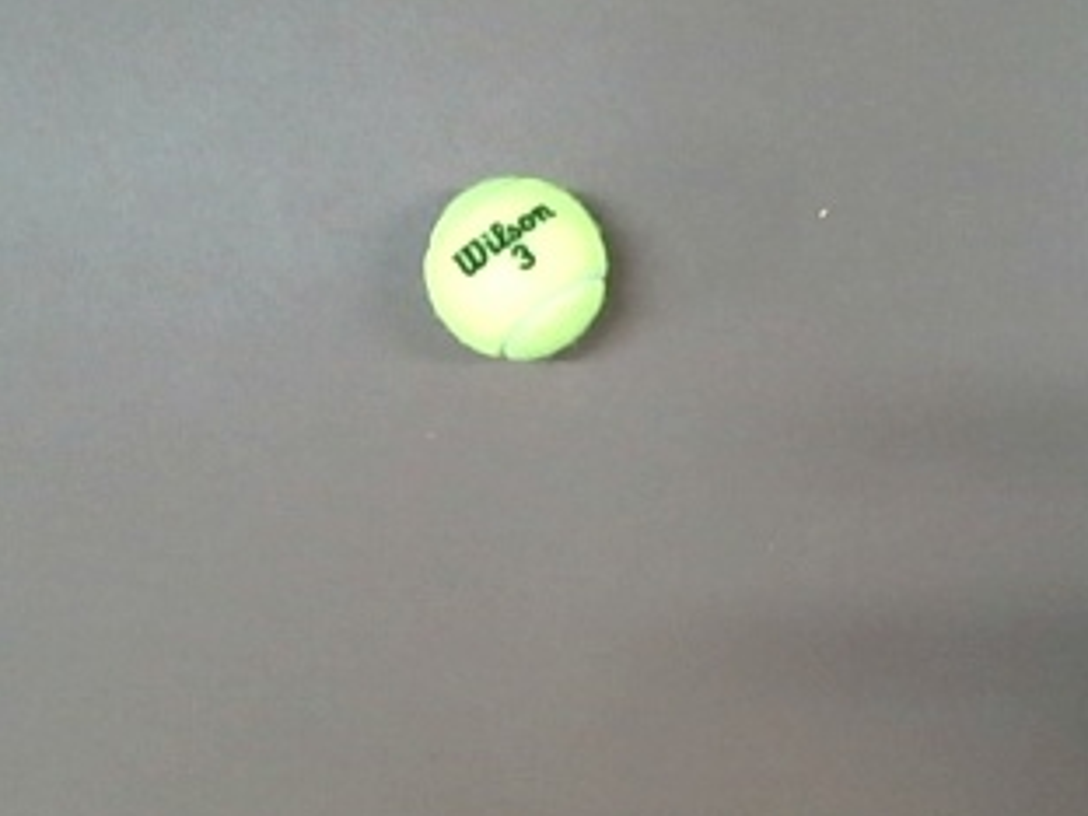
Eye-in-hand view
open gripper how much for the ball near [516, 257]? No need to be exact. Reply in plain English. That'd be about 7 cm.
